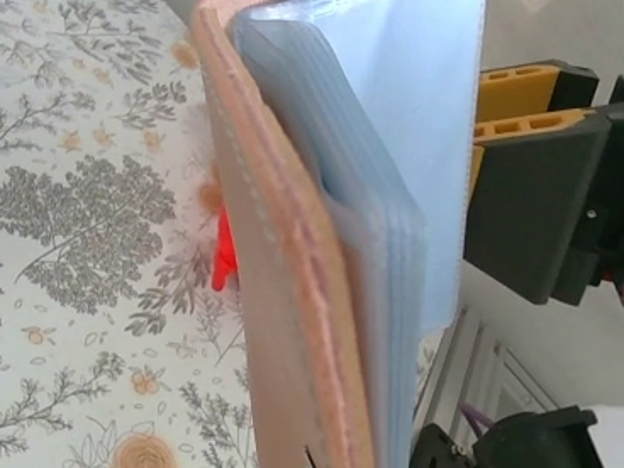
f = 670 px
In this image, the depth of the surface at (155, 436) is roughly 0.38 m.
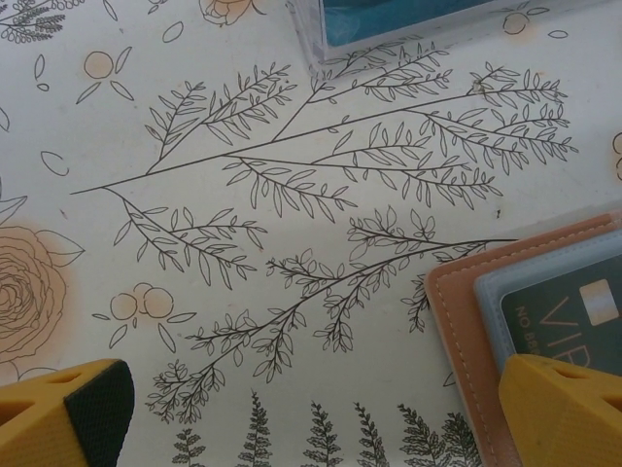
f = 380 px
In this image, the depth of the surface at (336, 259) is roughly 0.12 m.
